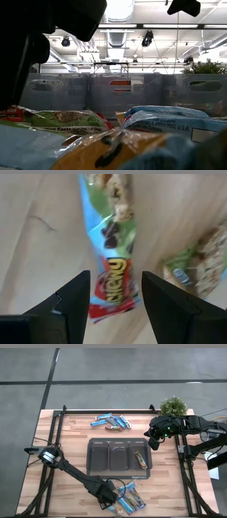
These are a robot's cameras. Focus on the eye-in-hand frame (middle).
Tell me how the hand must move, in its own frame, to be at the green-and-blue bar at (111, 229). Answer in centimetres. Left by 0.4 cm, up by 3.1 cm, back by 0.1 cm
